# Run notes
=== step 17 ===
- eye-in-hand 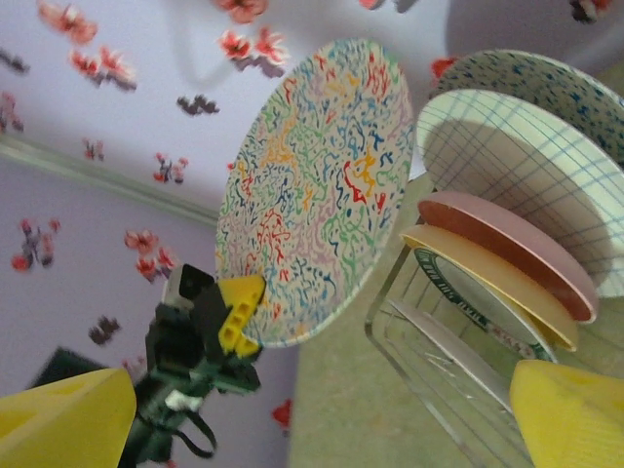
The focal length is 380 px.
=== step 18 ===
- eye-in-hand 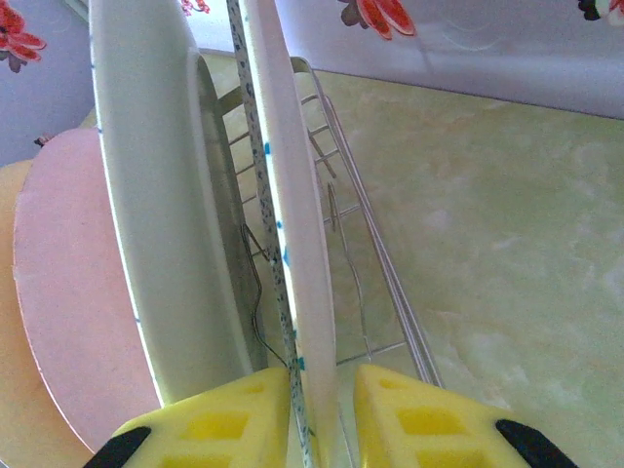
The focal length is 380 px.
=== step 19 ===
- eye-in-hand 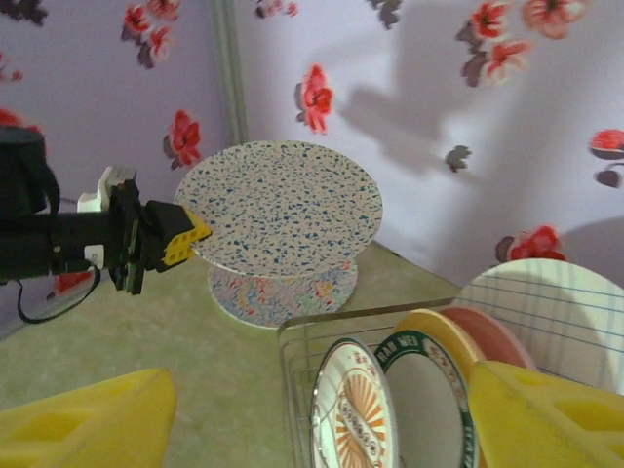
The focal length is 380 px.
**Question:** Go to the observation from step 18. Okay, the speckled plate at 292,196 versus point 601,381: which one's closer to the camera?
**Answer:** speckled plate at 292,196

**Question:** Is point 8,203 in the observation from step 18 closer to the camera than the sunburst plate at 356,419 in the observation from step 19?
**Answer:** Yes

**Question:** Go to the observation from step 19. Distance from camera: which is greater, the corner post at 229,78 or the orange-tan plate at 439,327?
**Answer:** corner post

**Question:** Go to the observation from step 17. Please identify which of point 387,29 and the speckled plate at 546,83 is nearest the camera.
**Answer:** speckled plate at 546,83

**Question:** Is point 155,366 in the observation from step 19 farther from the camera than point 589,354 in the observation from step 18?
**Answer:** Yes

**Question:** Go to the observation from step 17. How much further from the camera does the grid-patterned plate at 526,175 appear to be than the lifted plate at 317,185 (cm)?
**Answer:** 4.7

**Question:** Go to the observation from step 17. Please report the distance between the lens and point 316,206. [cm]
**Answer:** 28.9

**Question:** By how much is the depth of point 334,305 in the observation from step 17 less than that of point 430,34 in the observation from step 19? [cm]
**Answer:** 23.9

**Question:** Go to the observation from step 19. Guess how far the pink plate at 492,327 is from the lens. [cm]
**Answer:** 33.6

